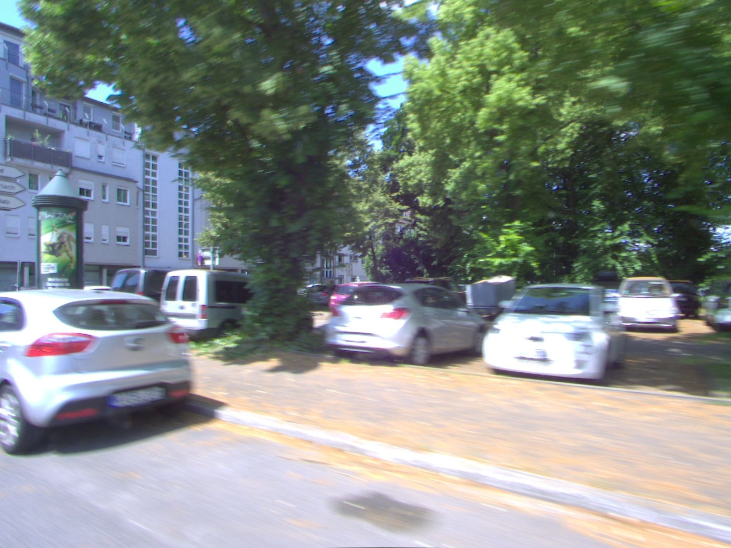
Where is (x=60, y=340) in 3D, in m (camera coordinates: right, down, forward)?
(-2.77, 0.58, 4.19)

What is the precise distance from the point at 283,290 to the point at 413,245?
3403cm

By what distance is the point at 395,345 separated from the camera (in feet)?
23.7

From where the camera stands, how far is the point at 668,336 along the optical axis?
40.4 feet

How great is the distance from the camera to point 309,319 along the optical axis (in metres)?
11.4

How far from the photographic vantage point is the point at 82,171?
102 ft

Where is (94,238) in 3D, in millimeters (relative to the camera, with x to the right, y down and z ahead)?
(-18576, -2318, 31676)

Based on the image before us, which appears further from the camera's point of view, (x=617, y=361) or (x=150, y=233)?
(x=150, y=233)

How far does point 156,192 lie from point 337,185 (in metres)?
30.5

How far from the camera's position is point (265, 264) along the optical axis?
10.1 metres

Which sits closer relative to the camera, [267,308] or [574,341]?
[574,341]

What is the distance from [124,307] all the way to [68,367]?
858 mm

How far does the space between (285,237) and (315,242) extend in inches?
68.0

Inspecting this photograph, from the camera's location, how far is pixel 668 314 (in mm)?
12651

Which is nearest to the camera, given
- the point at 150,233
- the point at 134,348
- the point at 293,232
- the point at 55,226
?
the point at 134,348

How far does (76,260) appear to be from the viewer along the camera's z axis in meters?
17.0

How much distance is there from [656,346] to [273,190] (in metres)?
9.74

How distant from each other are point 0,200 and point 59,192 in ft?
10.4

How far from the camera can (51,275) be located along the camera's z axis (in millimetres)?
16526

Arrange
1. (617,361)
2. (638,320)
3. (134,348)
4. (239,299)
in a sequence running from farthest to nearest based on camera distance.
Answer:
(638,320) > (239,299) > (617,361) > (134,348)

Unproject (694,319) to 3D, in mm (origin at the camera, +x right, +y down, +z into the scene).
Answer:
(12971, 1735, 17158)

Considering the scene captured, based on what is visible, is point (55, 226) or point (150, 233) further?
point (150, 233)

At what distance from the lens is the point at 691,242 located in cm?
3089
